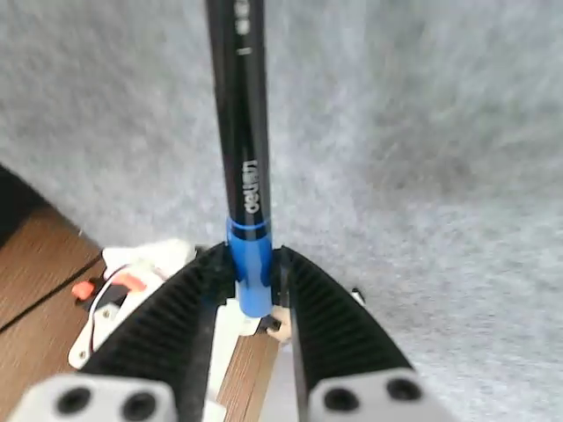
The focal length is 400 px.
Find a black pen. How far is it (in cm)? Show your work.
Pixel: (238, 132)
Edge pixels: (223, 159), (269, 157)
Size in pixels = sqrt((269 - 223)^2 + (159 - 157)^2) = 46 px
True size ≈ 1.2 cm
Depth = focal length * true size / size in pixels = 400 * 1.2 / 46 = 10.4 cm
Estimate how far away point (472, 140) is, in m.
0.117
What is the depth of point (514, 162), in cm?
11.8
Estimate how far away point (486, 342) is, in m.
0.206
